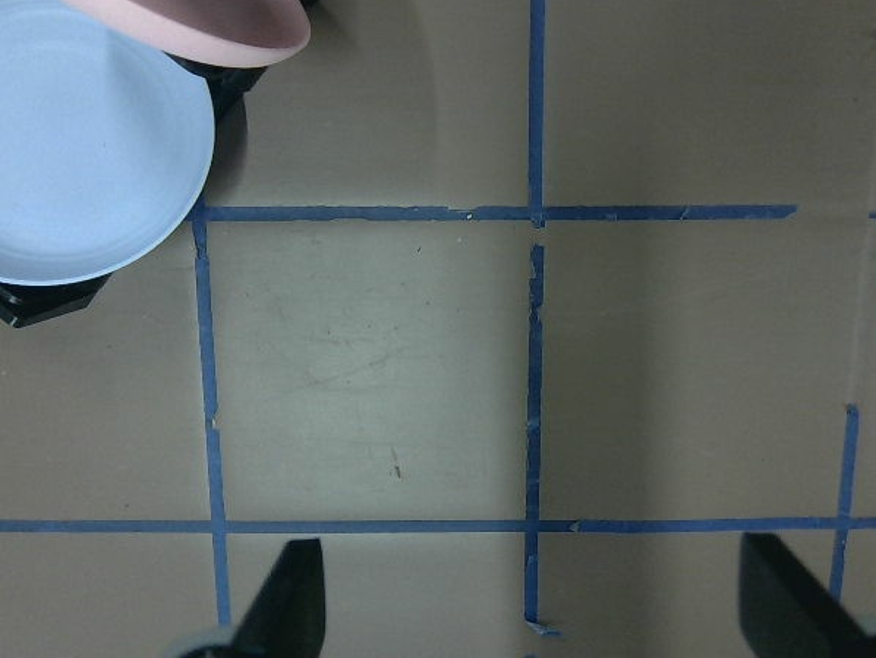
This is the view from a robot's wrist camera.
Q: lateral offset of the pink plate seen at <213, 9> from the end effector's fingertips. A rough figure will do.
16 cm left
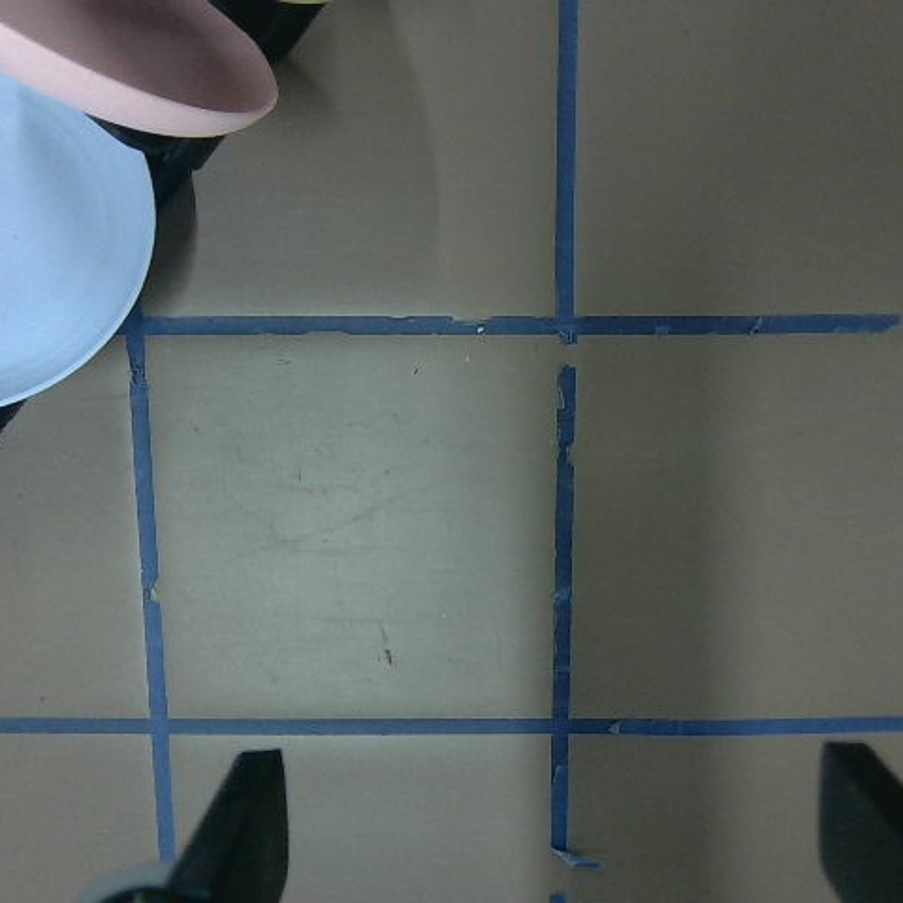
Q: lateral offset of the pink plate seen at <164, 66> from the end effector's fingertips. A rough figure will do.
15 cm left
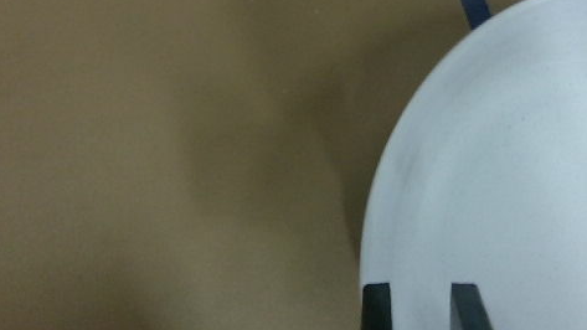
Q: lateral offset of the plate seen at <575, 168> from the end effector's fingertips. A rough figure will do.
7 cm right
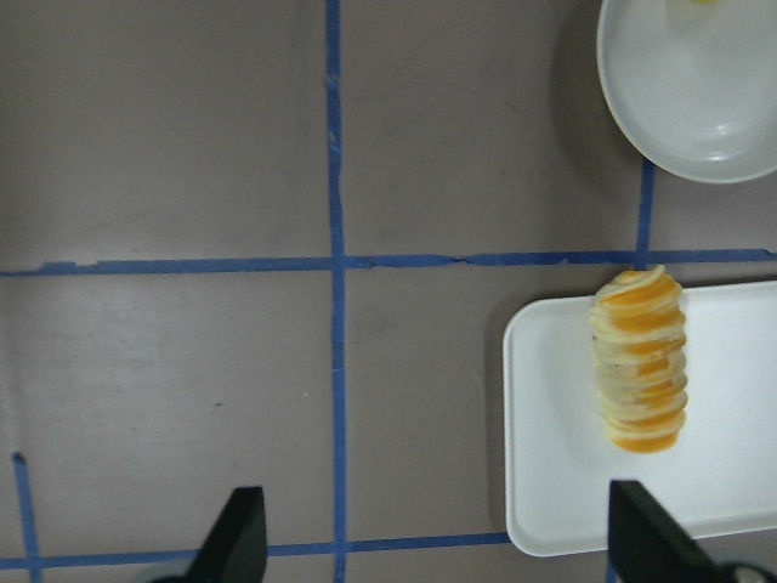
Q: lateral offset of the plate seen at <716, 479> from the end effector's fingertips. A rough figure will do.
27 cm right
